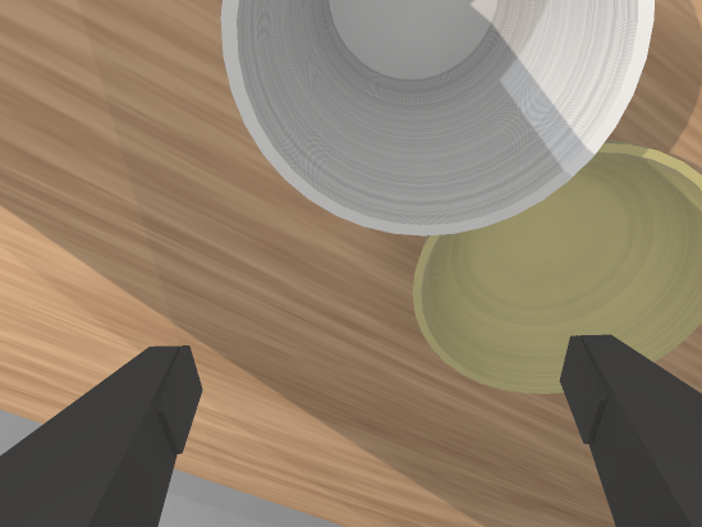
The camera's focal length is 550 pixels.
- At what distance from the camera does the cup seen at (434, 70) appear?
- 7.1 in
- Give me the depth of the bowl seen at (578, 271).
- 8.8 in
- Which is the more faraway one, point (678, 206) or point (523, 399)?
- point (523, 399)
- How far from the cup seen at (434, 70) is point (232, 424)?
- 8.2 in
